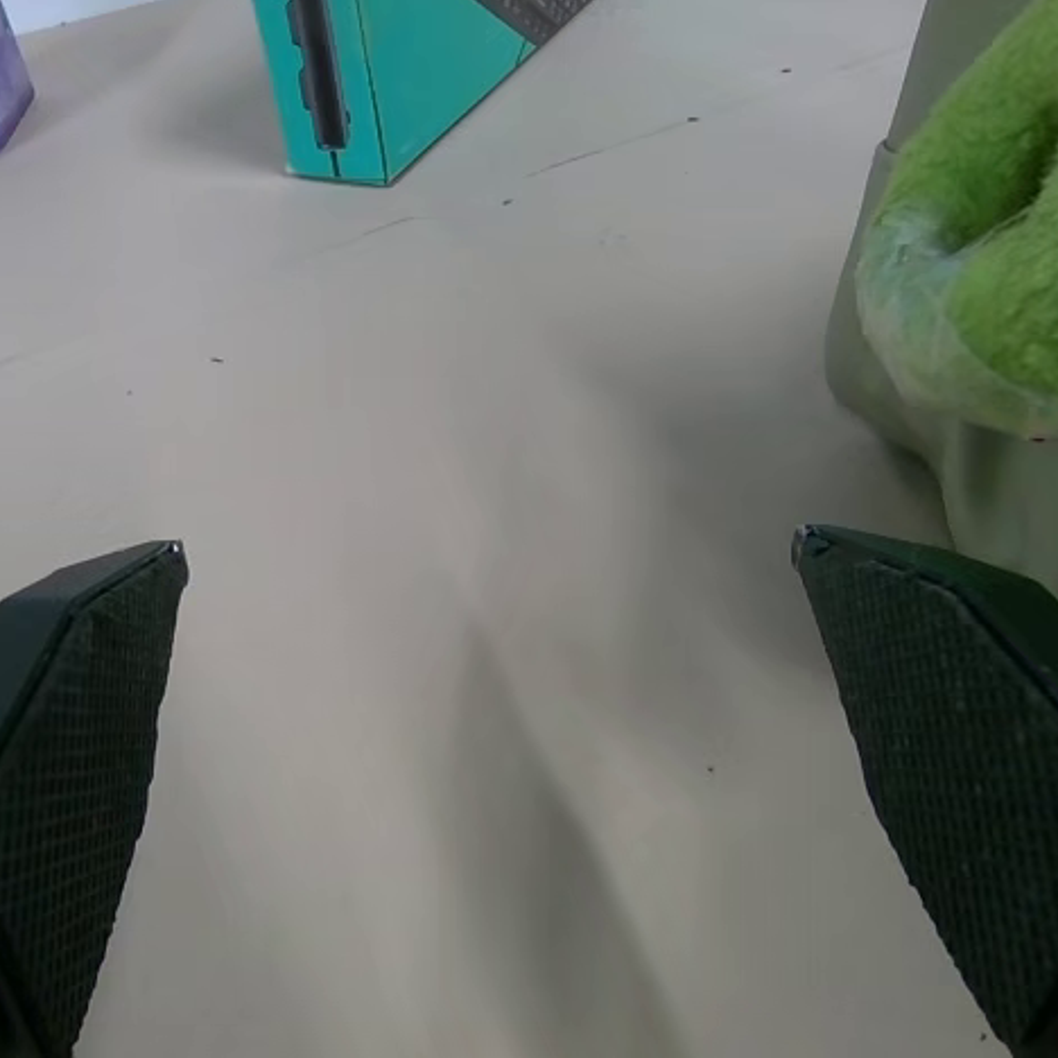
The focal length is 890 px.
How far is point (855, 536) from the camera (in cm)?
9.0
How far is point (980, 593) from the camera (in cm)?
7.3
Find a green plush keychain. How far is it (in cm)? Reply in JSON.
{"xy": [998, 256], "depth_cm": 9.5}
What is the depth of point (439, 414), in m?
0.228
